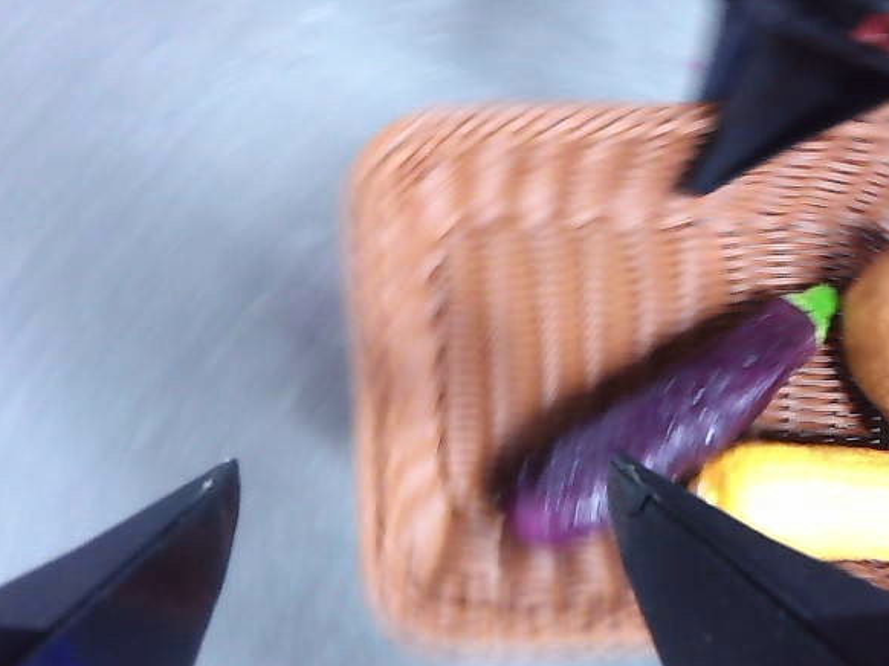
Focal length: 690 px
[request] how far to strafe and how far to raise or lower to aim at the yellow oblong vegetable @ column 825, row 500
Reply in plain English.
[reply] The gripper is lined up with the yellow oblong vegetable @ column 825, row 500 once it moves 16.3 centimetres right and 8.8 centimetres down.
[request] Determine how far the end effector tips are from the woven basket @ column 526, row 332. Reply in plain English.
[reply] The Euclidean distance from the gripper fingertips to the woven basket @ column 526, row 332 is 19.1 centimetres.
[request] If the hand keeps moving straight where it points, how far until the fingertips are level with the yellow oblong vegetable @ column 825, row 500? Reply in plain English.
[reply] The remaining forward travel before the fingers are even with the yellow oblong vegetable @ column 825, row 500 is 12.7 centimetres.
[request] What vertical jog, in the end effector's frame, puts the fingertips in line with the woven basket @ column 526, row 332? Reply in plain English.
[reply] The up/down move of the end effector in its own frame that lines it up with the woven basket @ column 526, row 332 is 3.5 centimetres down.
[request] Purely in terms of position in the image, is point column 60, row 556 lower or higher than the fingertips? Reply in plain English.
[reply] Point column 60, row 556 is lower in the image.
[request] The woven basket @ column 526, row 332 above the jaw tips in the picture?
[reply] Yes.
